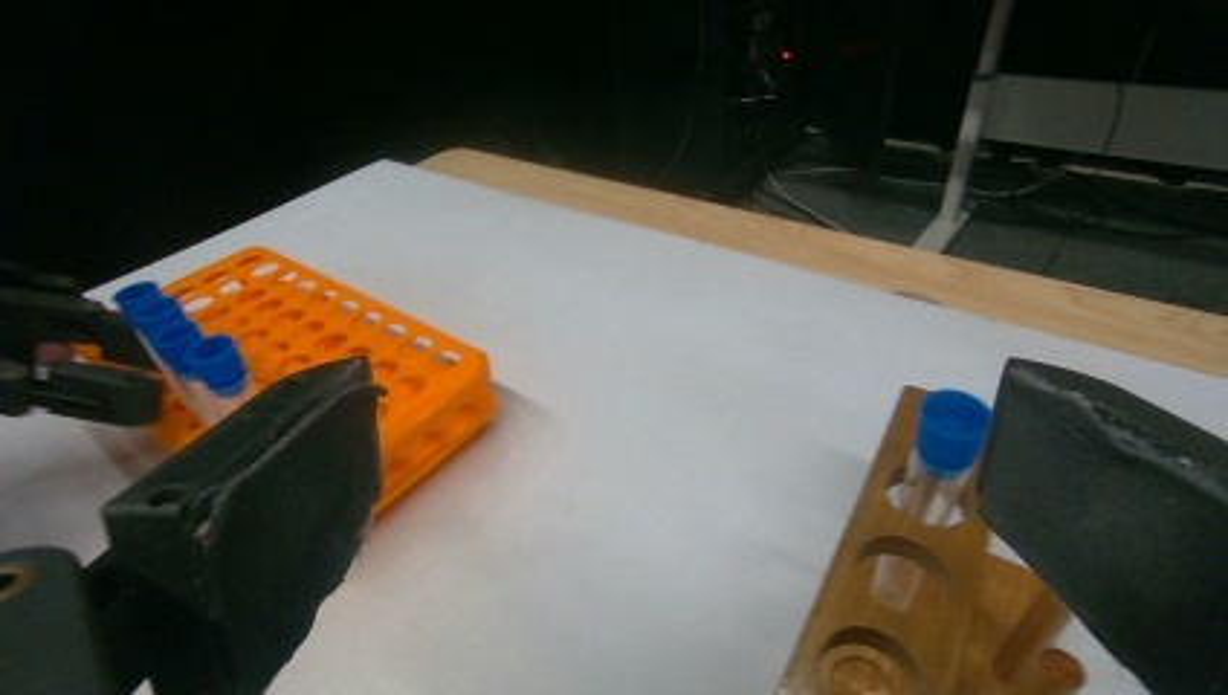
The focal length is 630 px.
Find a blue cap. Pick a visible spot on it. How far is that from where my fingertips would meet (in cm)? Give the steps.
Where the fingertips would meet: at (662, 383), depth ≈ 11.2 cm
Blue cap: at (954, 427), depth ≈ 15.0 cm
Forward = object depth - fingertip depth = 15.0 - 11.2 = 3.8 cm
Right of the fingertips ≈ 7.3 cm
Down from the fingertips ≈ 1.3 cm
Distance = √(forward² + right² + down²) = √(3.8² + 7.3² + 1.3²) = 8.3 cm
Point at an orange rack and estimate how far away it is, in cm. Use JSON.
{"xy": [299, 319], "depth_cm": 35.9}
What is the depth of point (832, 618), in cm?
15.6
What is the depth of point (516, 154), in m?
1.735
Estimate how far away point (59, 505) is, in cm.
32.7
